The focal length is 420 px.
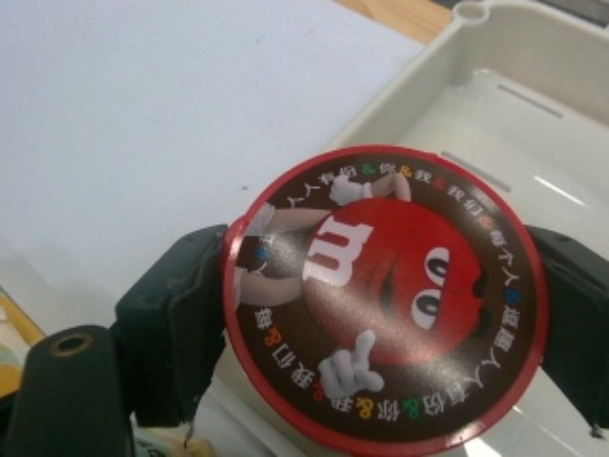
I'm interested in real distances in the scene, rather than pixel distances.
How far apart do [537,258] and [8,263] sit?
20.3 cm

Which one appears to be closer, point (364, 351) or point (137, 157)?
point (364, 351)

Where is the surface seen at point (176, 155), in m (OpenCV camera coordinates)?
(-0.062, -0.036, 0.206)

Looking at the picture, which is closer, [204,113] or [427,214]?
[427,214]

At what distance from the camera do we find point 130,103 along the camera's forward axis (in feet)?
0.737

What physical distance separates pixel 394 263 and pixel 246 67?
0.185m

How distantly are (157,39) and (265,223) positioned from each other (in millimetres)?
211

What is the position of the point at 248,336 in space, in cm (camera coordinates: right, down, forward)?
(-1.0, 2.0, 7.7)

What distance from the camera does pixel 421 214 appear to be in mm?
85

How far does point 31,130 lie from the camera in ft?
0.725

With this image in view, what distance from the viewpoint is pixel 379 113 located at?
0.163 meters

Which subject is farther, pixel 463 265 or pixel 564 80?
pixel 564 80

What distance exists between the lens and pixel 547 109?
0.193 meters

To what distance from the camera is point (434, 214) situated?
0.085 meters

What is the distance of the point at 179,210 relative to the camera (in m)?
0.191

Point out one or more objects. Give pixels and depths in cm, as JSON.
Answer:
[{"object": "round red candy tub", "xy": [387, 294], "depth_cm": 7.8}]

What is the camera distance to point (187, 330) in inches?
2.87
